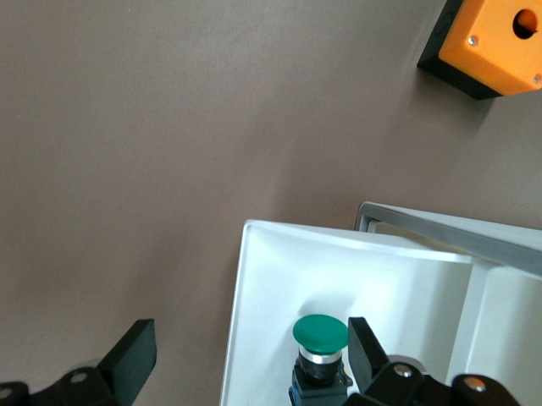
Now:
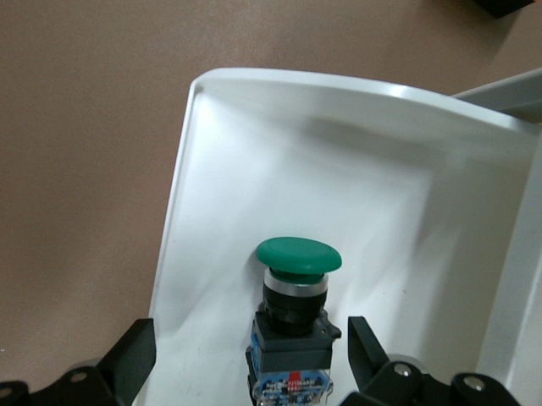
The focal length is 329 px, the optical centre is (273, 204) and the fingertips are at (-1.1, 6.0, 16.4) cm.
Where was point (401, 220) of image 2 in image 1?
[395, 294]
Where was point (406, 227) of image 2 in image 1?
[398, 299]
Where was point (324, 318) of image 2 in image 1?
[341, 370]
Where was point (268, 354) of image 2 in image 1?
[305, 399]
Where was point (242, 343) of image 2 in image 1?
[286, 385]
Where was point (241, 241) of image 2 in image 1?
[283, 319]
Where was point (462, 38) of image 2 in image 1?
[449, 119]
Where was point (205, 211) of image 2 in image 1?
[257, 302]
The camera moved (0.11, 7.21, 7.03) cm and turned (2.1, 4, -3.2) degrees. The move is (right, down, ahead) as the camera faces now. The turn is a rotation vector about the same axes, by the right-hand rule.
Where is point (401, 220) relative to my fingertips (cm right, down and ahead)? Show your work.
Match in image 1: (395, 294)
Lens distortion: small
With the camera's turn undone = (395, 294) rotated by (-2.1, -4, 3.2) degrees = (365, 311)
Parallax in y = 311 − 220 = 91 px
Pixels from centre = 311 − 204 = 107 px
Depth = (focal length × move down − pixels from centre × move ahead) ÷ parallax = (329 × 7.21 − 107 × 7.03) ÷ 91 = (2372.09 − 752.21) ÷ 91 = 1619.88 ÷ 91 = 17.8 cm
Right of the camera = (x − centre x) × depth ÷ focal length = (401 − 273) × 17.8 ÷ 329 = 6.9 cm
Down from the camera = (y − centre y) × depth ÷ focal length = (220 − 204) × 17.8 ÷ 329 = 0.9 cm
Offset = (right, down, depth) − fingertips = (6.9, 0.9, 17.8) − (-1.1, 6.0, 16.4) = (8.0, -5.1, 1.4) cm
Between the fingers? no
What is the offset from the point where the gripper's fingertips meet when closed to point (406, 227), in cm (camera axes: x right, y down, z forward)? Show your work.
Match in image 1: (398, 299)
Lens distortion: small
With the camera's turn undone = (398, 299) rotated by (-2.1, -4, 3.2) degrees = (368, 316)
Parallax in y = 316 − 227 = 89 px
Pixels from centre = 316 − 204 = 112 px
Depth = (focal length × move down − pixels from centre × move ahead) ÷ parallax = (329 × 7.21 − 112 × 7.03) ÷ 89 = (2372.09 − 787.36) ÷ 89 = 1584.73 ÷ 89 = 17.8 cm
Right of the camera = (x − centre x) × depth ÷ focal length = (406 − 273) × 17.8 ÷ 329 = 7.2 cm
Down from the camera = (y − centre y) × depth ÷ focal length = (227 − 204) × 17.8 ÷ 329 = 1.2 cm
Offset = (right, down, depth) − fingertips = (7.2, 1.2, 17.8) − (-1.1, 6.0, 16.4) = (8.3, -4.8, 1.4) cm
Between the fingers? no
